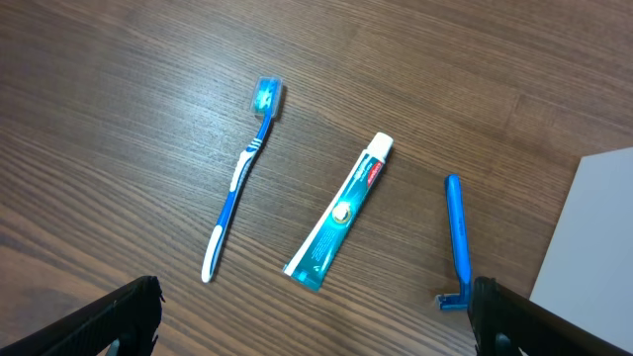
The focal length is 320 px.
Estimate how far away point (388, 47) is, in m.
0.299
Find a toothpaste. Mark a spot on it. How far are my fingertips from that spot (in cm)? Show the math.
Where the fingertips would meet: at (313, 292), depth ≈ 9.5 cm
Toothpaste: at (307, 267), depth ≈ 27.0 cm
Forward = object depth - fingertip depth = 27.0 - 9.5 = 17.5 cm
Right of the fingertips ≈ -0.7 cm
Down from the fingertips ≈ 4.1 cm
Straight-line distance = √(forward² + right² + down²) = √(17.5² + (-0.7)² + 4.1²) = 18.0 cm
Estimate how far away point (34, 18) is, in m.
0.300
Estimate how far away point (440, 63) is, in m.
0.298
